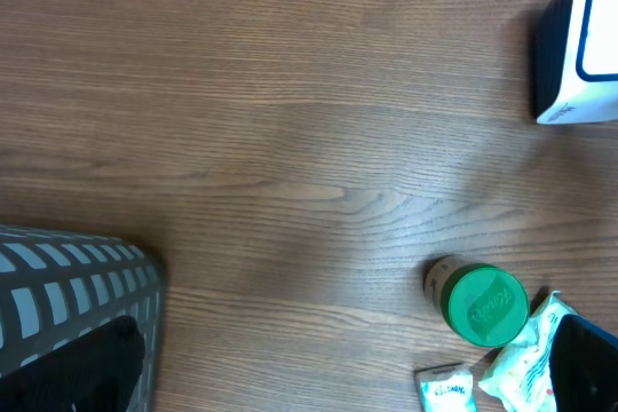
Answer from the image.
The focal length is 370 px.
closest to end effector among the packet at (445, 381) and the jar lid: The jar lid.
left or right from the jaws to the grey basket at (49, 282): Left.
camera range to the grey basket: 201 millimeters.
